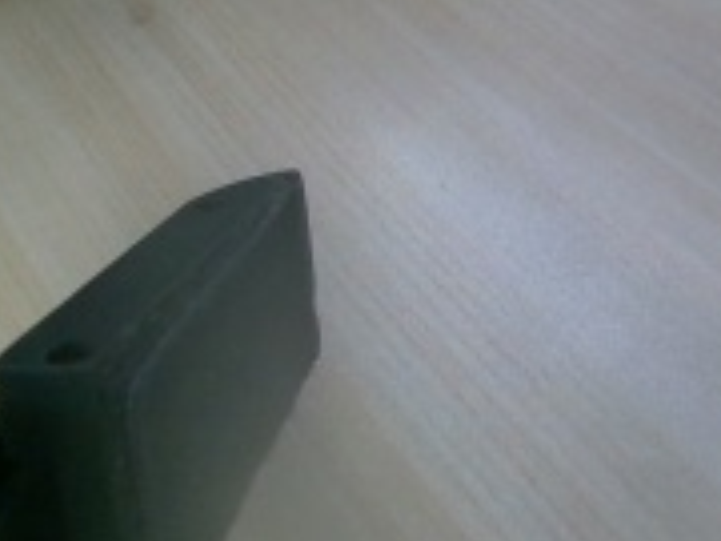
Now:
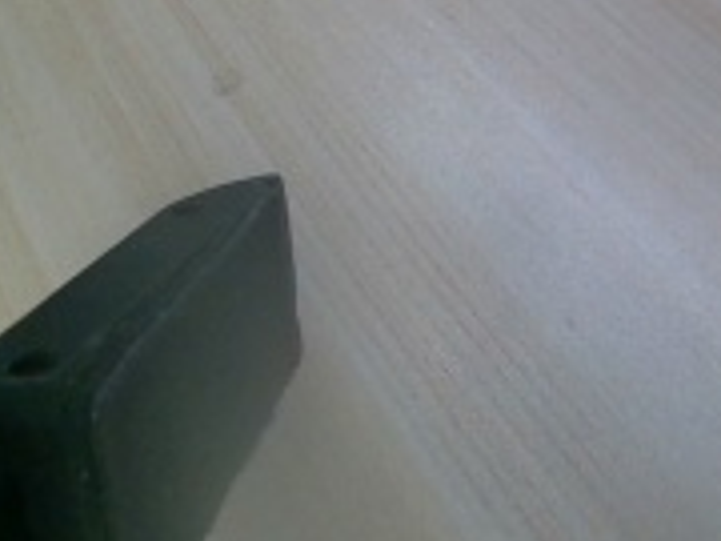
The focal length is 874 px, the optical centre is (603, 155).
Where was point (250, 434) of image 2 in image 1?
on the gripper
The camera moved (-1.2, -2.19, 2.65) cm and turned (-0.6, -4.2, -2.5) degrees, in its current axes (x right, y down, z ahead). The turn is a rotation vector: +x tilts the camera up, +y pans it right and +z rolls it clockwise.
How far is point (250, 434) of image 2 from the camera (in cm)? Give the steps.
Same point in image 1: it moves with the camera, so can't triangulate
Estimated depth ≈ 8.5 cm
